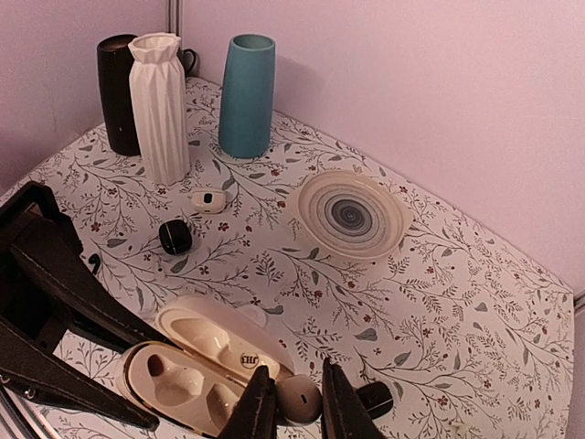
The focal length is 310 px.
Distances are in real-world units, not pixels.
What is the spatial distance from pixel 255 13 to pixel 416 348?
0.675 m

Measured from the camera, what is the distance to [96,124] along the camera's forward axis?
24.57 inches

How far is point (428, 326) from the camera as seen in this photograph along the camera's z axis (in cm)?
41.6

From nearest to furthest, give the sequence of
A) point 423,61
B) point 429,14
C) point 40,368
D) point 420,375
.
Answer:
point 40,368 → point 420,375 → point 429,14 → point 423,61

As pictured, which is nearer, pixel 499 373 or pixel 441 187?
pixel 499 373

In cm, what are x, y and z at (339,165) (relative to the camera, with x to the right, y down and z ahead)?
(9.0, -10.1, 60.1)

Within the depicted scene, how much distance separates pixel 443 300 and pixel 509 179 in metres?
0.265

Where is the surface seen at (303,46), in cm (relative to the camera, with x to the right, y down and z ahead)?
(2.1, -33.6, 55.0)

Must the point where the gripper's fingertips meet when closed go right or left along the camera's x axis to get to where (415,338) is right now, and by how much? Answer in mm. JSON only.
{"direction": "right", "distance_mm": 174}

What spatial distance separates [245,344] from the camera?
94 mm

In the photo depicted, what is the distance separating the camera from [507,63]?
0.371m

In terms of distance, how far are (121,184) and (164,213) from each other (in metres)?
0.110

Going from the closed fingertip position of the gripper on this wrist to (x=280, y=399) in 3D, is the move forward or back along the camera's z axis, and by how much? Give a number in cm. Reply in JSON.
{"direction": "back", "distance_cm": 1.8}

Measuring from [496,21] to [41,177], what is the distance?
2.715 ft

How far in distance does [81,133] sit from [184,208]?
392 mm

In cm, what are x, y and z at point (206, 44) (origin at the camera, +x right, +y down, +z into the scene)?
(-21.2, -42.0, 65.8)

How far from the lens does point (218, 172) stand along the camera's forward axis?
533 mm

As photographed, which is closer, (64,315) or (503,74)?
(64,315)

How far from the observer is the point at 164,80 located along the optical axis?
0.353 metres

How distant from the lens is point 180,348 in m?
0.092

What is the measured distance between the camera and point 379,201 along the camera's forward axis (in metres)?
0.545

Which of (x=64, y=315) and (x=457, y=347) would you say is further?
(x=457, y=347)

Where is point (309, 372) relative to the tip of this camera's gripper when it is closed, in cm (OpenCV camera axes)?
(1.8, 13.9, 25.9)

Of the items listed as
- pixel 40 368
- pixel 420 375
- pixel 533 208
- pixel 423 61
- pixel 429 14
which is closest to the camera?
pixel 40 368

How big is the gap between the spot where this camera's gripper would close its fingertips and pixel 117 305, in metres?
0.068

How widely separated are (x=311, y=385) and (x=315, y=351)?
12.46 inches

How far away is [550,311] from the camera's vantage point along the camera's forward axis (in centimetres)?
46.4
